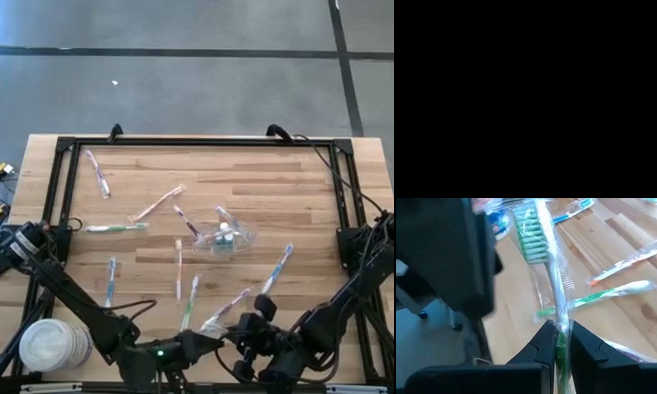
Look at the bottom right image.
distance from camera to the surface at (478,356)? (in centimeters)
About 27.1 centimetres
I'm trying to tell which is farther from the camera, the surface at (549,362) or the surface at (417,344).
The surface at (417,344)
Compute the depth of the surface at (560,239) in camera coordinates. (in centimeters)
About 38.1 centimetres
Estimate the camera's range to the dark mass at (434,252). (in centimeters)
About 7.4 centimetres
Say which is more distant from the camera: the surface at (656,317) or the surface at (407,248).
The surface at (656,317)
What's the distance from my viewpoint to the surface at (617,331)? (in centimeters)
About 24.8 centimetres
